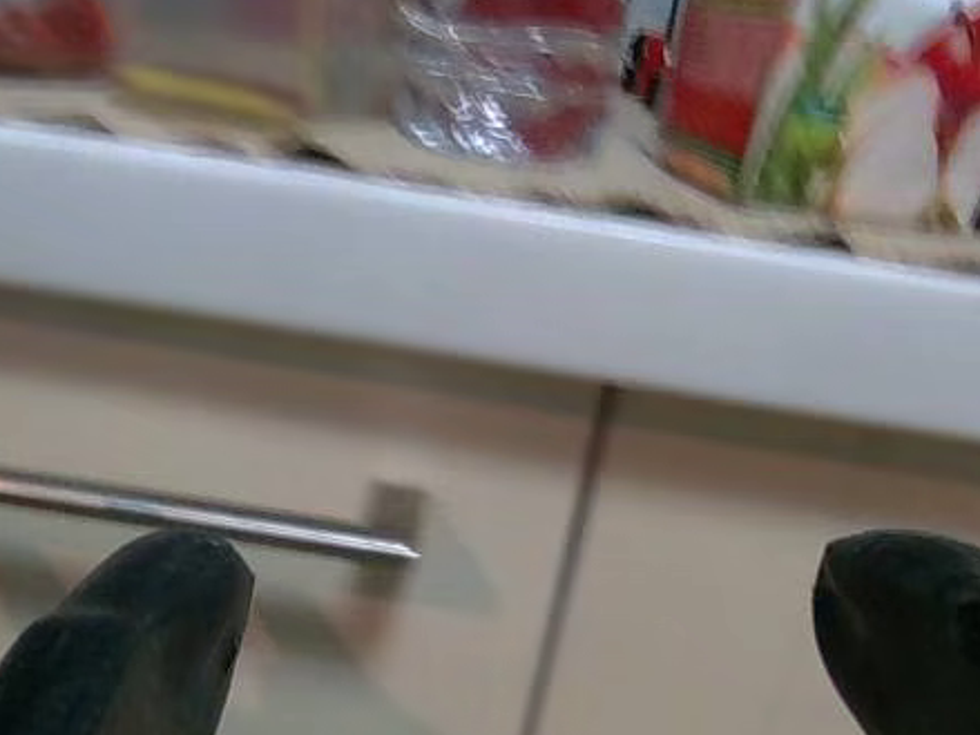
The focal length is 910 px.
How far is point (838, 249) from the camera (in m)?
0.21
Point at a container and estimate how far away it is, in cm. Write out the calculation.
Position in the image: (510, 54)
Opposite edges: (398, 67), (619, 67)
Apparent size = 619 - 398 = 221 px
True size ≈ 6.0 cm
Distance = focal length * true size / apparent size = 910 * 6.0 / 221 = 24.7 cm
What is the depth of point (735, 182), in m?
0.24
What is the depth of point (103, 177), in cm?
21.5
